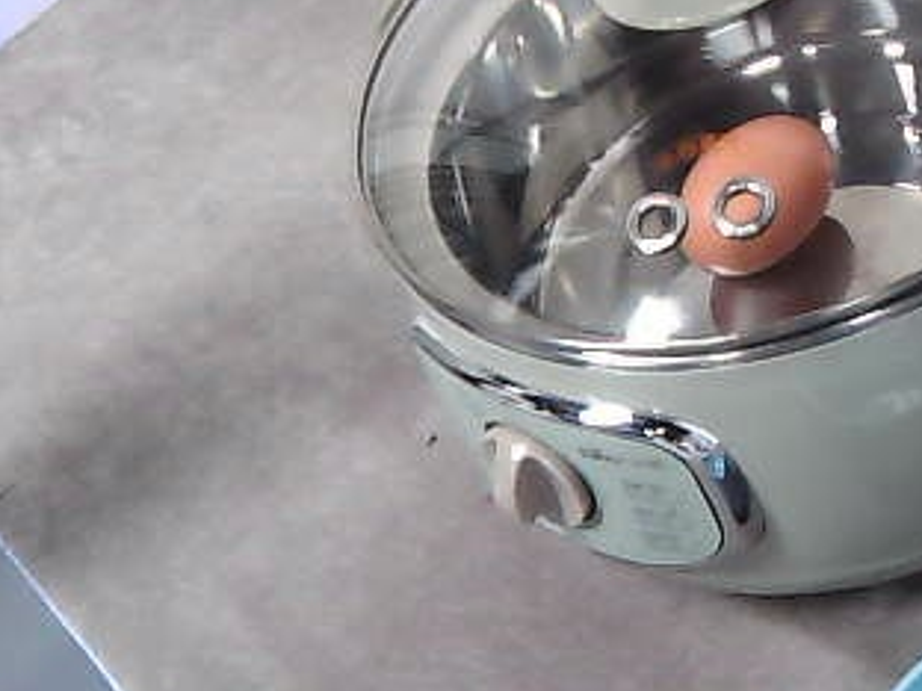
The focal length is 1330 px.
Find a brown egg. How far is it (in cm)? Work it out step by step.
Pixel: (757, 190)
Opposite edges: (759, 119), (759, 270)
Span in the image = 270 - 119 = 151 px
Real span ≈ 4.7 cm
Distance = focal length · real span / span in the image = 1330 · 4.7 / 151 = 41.4 cm
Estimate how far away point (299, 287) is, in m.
0.600
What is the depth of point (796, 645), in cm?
42.5
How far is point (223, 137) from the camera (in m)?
0.682
